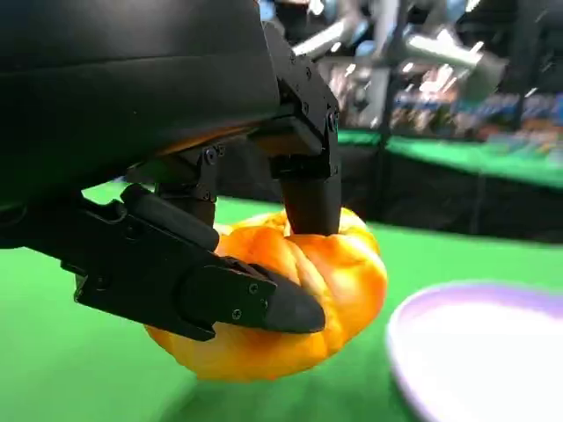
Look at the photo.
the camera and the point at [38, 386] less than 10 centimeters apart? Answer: Nope.
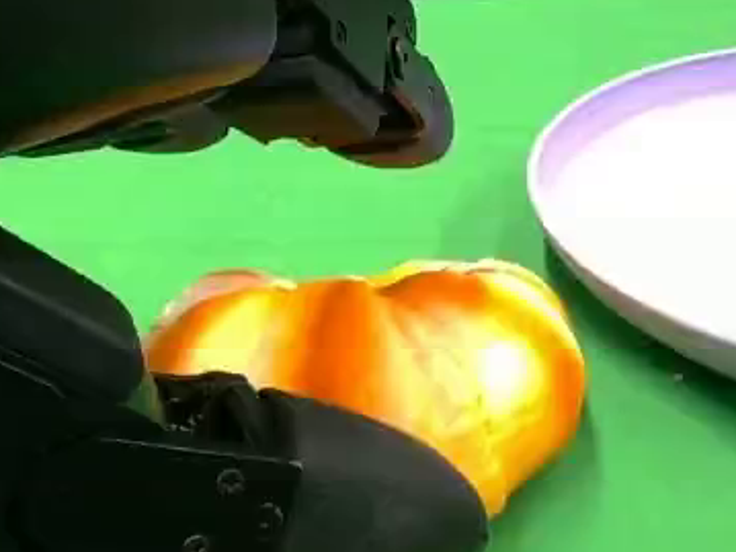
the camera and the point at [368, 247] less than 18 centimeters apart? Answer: Nope.
